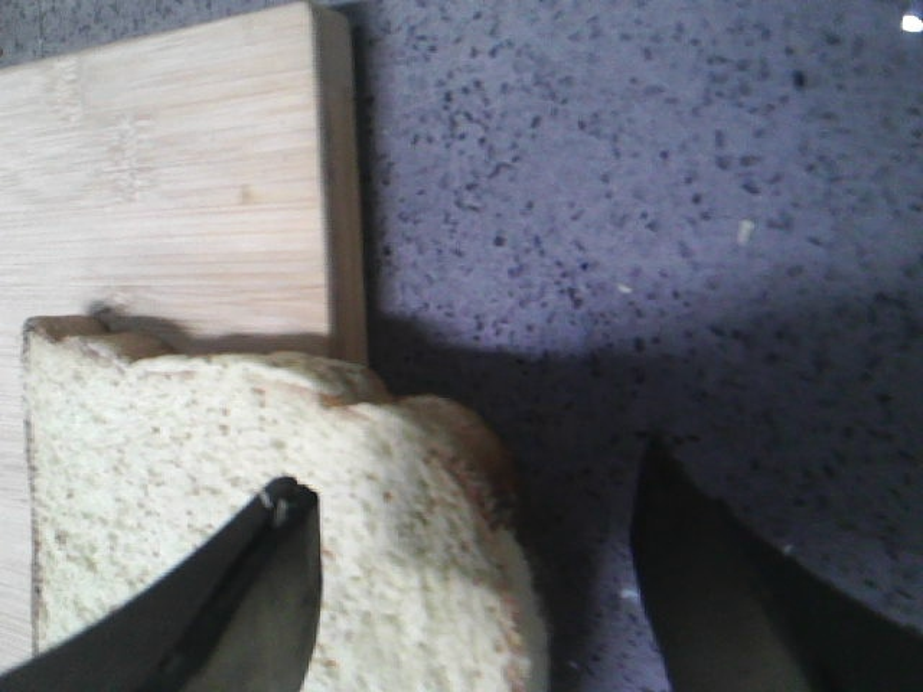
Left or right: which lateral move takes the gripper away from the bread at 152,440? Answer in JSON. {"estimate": "right"}
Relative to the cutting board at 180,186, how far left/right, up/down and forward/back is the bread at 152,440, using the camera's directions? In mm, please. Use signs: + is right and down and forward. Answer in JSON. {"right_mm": -3, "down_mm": 63, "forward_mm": -10}
